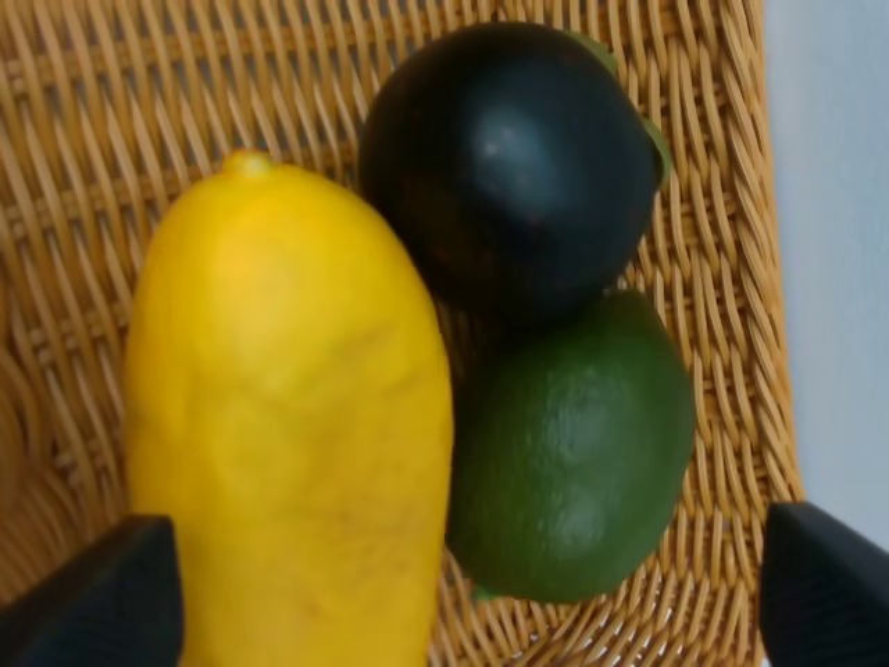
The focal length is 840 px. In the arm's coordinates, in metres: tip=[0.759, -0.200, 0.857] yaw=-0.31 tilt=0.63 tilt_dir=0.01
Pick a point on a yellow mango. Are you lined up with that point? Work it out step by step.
Yellow mango: at (285, 417)
Going straight down, the gripper lands at: (364, 486)
Offset right in the picture ≈ -0.014 m
Offset up in the picture ≈ 0.014 m
Picture right, in the arm's axes = (cos(yaw), sin(yaw)) = (cos(-0.31), sin(-0.31)) = (0.952, -0.305)
Picture up, in the arm's axes = (-sin(yaw), cos(yaw)) = (0.305, 0.952)
Move = offset right × picture right + offset up × picture up = -0.014 × (0.952, -0.305) + 0.014 × (0.305, 0.952) = (-0.009, 0.018) m
New position = tip + move = (0.759, -0.200) + (-0.009, 0.018) = (0.750, -0.182) m
Distance to move = √((-0.009)² + 0.018²) = 0.02012 m
Lined up (within 0.02 m)? 0.02012 ≥ 0.02, so no
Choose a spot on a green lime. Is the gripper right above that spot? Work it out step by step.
Green lime: at (572, 445)
Going straight down, the gripper lands at: (364, 486)
Offset right in the picture ≈ 0.053 m
Offset up in the picture ≈ -0.004 m
Picture right, in the arm's axes = (cos(yaw), sin(yaw)) = (cos(-0.31), sin(-0.31)) = (0.952, -0.305)
Picture up, in the arm's axes = (-sin(yaw), cos(yaw)) = (0.305, 0.952)
Move = offset right × picture right + offset up × picture up = 0.053 × (0.952, -0.305) + (-0.004) × (0.305, 0.952) = (0.049, -0.020) m
New position = tip + move = (0.759, -0.200) + (0.049, -0.020) = (0.808, -0.220) m
Distance to move = √(0.049² + (-0.020)²) = 0.053 m
Lined up (within 0.02 m)? 0.053 ≥ 0.02, so no
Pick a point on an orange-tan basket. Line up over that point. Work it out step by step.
Orange-tan basket: at (111, 111)
Going straight down, the gripper lands at: (364, 486)
Offset right in the picture ≈ -0.020 m
Offset up in the picture ≈ 0.061 m
Picture right, in the arm's axes = (cos(yaw), sin(yaw)) = (cos(-0.31), sin(-0.31)) = (0.952, -0.305)
Picture up, in the arm's axes = (-sin(yaw), cos(yaw)) = (0.305, 0.952)
Move = offset right × picture right + offset up × picture up = -0.020 × (0.952, -0.305) + 0.061 × (0.305, 0.952) = (0.000, 0.064) m
New position = tip + move = (0.759, -0.200) + (0.000, 0.064) = (0.759, -0.136) m
Distance to move = √(0.000² + 0.064²) = 0.064 m
Already lined up (within 0.02 m)? 0.064 ≥ 0.02, so no
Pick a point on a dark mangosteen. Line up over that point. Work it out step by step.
Dark mangosteen: at (507, 153)
Going straight down, the gripper lands at: (364, 486)
Offset right in the picture ≈ 0.028 m
Offset up in the picture ≈ 0.054 m
Picture right, in the arm's axes = (cos(yaw), sin(yaw)) = (cos(-0.31), sin(-0.31)) = (0.952, -0.305)
Picture up, in the arm's axes = (-sin(yaw), cos(yaw)) = (0.305, 0.952)
Move = offset right × picture right + offset up × picture up = 0.028 × (0.952, -0.305) + 0.054 × (0.305, 0.952) = (0.043, 0.043) m
New position = tip + move = (0.759, -0.200) + (0.043, 0.043) = (0.802, -0.157) m
Distance to move = √(0.043² + 0.043²) = 0.061 m
Already lined up (within 0.02 m)? 0.061 ≥ 0.02, so no
